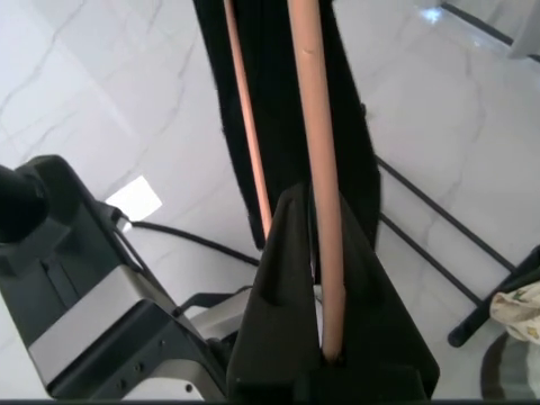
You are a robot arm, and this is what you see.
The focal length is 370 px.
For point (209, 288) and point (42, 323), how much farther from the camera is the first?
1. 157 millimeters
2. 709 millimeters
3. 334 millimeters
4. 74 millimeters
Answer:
2.
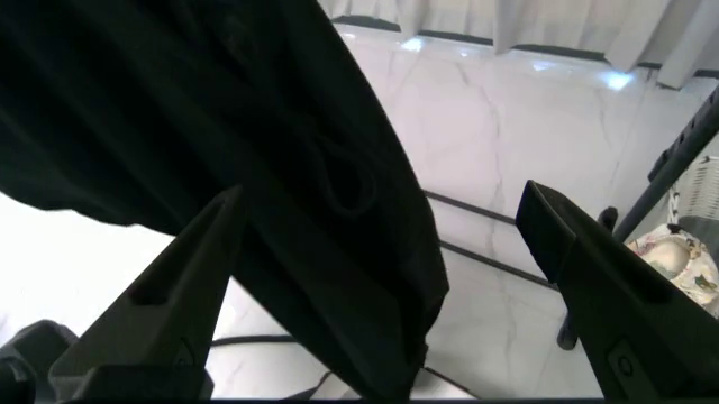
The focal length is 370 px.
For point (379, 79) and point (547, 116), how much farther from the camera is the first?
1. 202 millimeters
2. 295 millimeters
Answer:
2.
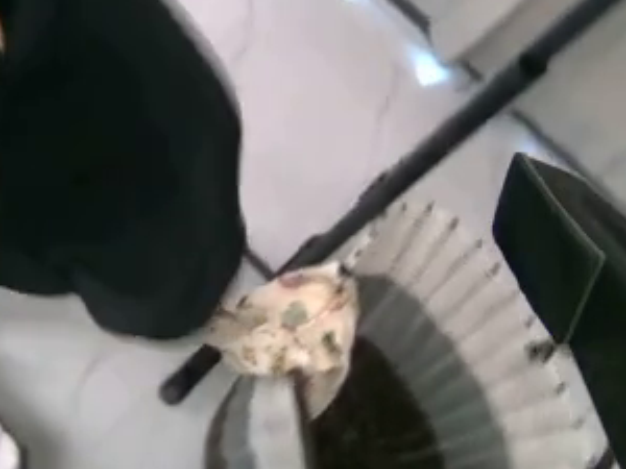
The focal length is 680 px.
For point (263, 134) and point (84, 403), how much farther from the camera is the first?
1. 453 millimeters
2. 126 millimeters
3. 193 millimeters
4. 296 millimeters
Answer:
4.
